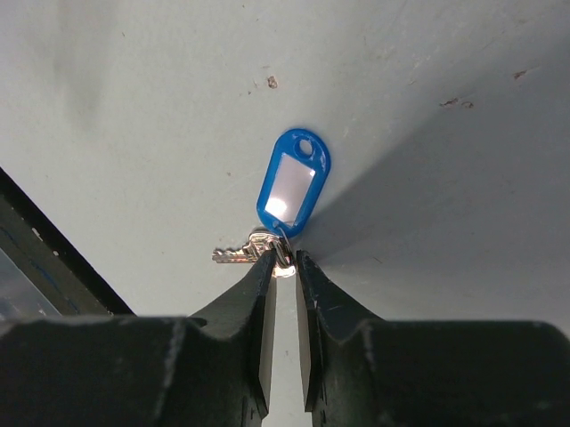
depth from camera for the surface at [94, 302]
A: 57.4 centimeters
B: 32.4 centimeters
C: 180.6 centimeters
D: 101.9 centimeters
B
Report the depth value at the surface at [364, 213].
A: 8.0 centimeters
B: 12.7 centimeters
B
i need the depth for the surface at [367, 208]
A: 12.5 centimeters
B: 8.1 centimeters
A
camera distance: the surface at [264, 245] less than the surface at [145, 199]?
A: No
B: Yes
B
Which one's nearer, the surface at [419, 121] or the surface at [205, 215]?
A: the surface at [419, 121]
B: the surface at [205, 215]
A
How far would I have to move to get from the surface at [94, 302] to the surface at [364, 213] in a straight line?
A: 29.9 centimeters
B: 15.4 centimeters
A
